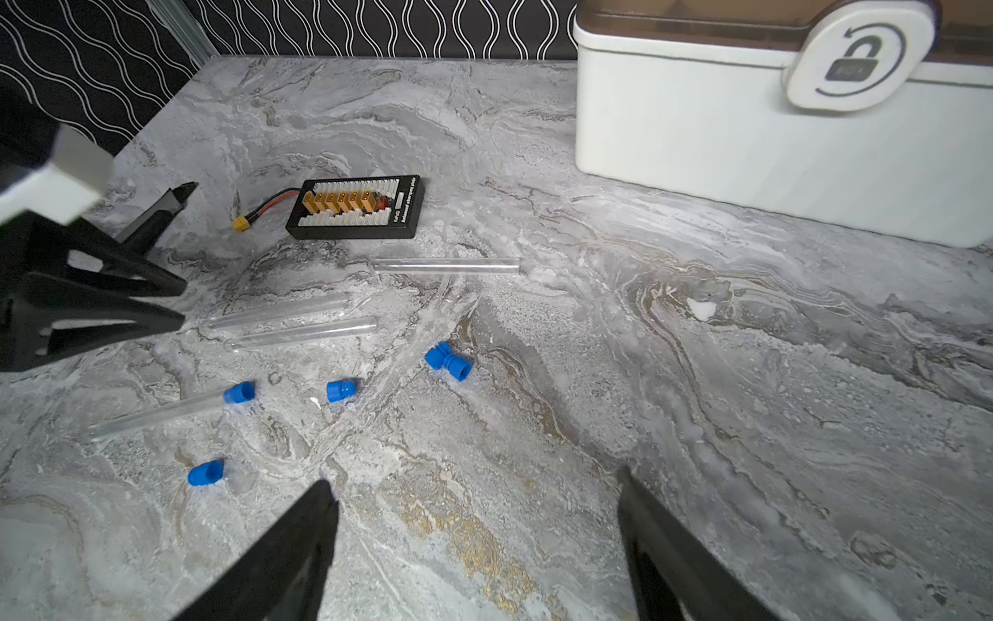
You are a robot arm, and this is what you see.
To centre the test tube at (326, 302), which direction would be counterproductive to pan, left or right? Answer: Right
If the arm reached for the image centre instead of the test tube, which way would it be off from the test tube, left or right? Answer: Right
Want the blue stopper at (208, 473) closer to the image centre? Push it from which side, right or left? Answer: Left
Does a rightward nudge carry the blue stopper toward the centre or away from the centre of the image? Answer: Toward the centre
